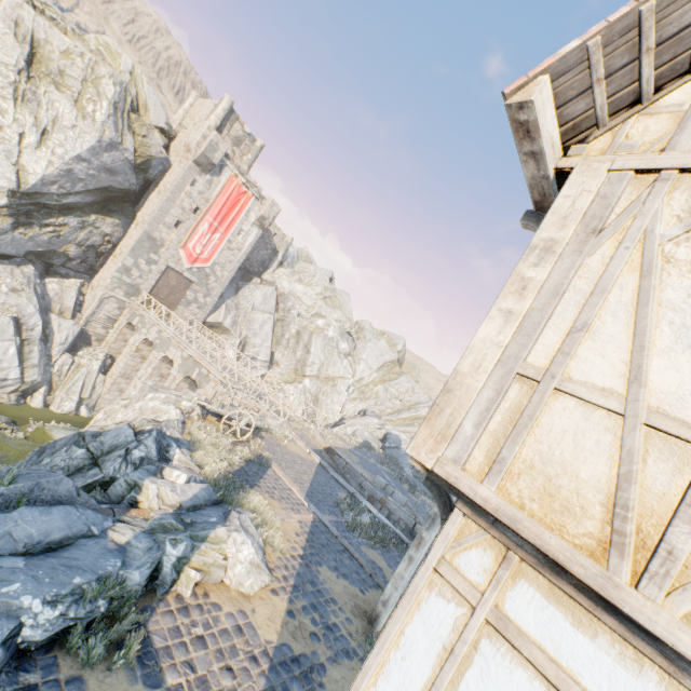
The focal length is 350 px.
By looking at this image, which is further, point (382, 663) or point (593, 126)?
point (593, 126)

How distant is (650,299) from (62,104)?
3012cm

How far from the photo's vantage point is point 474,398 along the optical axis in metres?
2.77

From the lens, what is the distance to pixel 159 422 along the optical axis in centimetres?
988

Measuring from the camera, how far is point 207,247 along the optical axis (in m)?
30.7

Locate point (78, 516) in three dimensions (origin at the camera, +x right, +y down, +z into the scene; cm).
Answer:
(-411, 264, 532)

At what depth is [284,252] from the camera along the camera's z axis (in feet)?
135

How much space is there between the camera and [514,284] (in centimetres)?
298

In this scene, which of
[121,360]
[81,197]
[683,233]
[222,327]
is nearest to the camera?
[683,233]

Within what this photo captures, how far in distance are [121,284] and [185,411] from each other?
20.3 metres

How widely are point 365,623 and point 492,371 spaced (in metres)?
7.42

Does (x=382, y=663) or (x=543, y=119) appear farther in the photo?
(x=543, y=119)

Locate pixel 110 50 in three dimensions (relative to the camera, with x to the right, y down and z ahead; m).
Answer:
(-17.06, -21.45, 25.09)

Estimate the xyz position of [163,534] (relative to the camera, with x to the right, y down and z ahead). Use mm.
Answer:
(-2978, 3102, 5656)

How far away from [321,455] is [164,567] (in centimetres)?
1457

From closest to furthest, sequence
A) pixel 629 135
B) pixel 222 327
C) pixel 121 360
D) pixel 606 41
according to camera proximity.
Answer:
pixel 606 41, pixel 629 135, pixel 121 360, pixel 222 327

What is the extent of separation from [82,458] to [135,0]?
11156 cm

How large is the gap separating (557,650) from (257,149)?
41.3m

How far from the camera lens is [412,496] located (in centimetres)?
2186

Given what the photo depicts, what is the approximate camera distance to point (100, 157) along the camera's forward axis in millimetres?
22641

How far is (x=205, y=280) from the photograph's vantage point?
105 ft

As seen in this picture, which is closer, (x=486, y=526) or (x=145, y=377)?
(x=486, y=526)

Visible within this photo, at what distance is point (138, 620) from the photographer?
14.7ft
